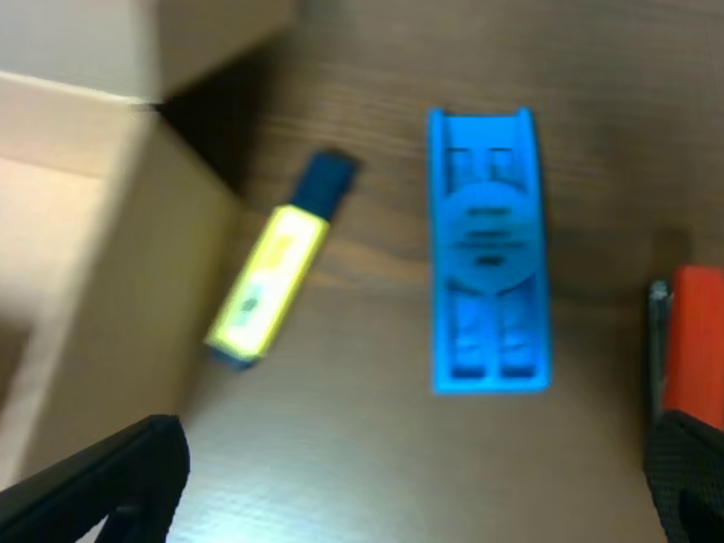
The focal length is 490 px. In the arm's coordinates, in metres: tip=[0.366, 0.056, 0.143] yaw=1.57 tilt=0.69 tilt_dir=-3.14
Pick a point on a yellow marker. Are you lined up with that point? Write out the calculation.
Yellow marker: pixel (245, 326)
Where the gripper would land if lowered vertically: (413, 418)
Gap right in the picture ≈ -0.082 m
Gap up in the picture ≈ 0.043 m
Picture right, in the arm's axes = (cos(yaw), sin(yaw)) = (cos(1.57), sin(1.57)) = (0.001, 1.000)
Picture up, in the arm's axes = (-sin(yaw), cos(yaw)) = (-1.000, 0.001)
Move = gap right * picture right + gap up * picture up = -0.082 * (0.001, 1.000) + 0.043 * (-1.000, 0.001) = (-0.043, -0.082) m
New position = tip + move = (0.366, 0.056) + (-0.043, -0.082) = (0.323, -0.026) m
Length of the move = sqrt((-0.043)^2 + (-0.082)^2) = 0.093 m
Lined up (within 0.02 m)? 0.093 >= 0.02, so no
